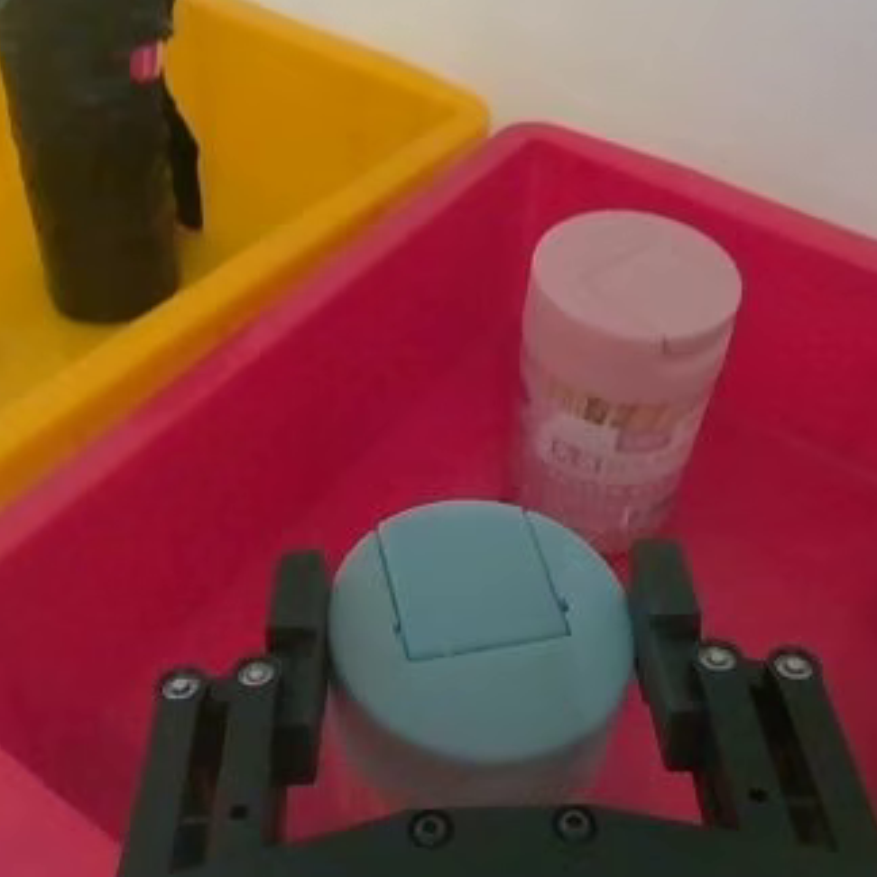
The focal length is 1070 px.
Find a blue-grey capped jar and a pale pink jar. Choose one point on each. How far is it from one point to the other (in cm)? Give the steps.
Blue-grey capped jar: pixel (477, 661), depth ~ 15.9 cm
Pale pink jar: pixel (626, 383), depth ~ 24.0 cm
Difference across the image ~ 5.4 cm
Depth difference = 24.0 - 15.9 = 8.1 cm
Straight-line distance = sqrt(difference across the image**2 + depth difference**2) = sqrt(5.4**2 + 8.1**2) = 9.7 cm
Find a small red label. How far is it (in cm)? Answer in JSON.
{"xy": [142, 69], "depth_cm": 29.4}
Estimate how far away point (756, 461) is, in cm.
31.3
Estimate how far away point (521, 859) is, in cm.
10.8
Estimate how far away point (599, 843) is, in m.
0.11
